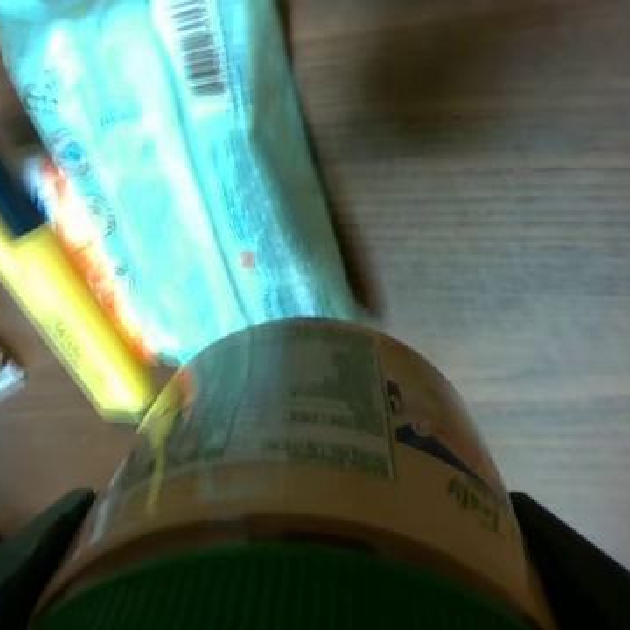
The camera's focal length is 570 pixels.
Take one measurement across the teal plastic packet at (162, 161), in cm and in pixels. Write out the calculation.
Actual size: about 6.8 cm
Edge pixels: (75, 186), (301, 124)
Size in the image = sqrt((301 - 75)^2 + (186 - 124)^2) = 234 px
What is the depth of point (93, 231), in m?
0.17
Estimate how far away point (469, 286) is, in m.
0.17
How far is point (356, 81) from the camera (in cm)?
14.8
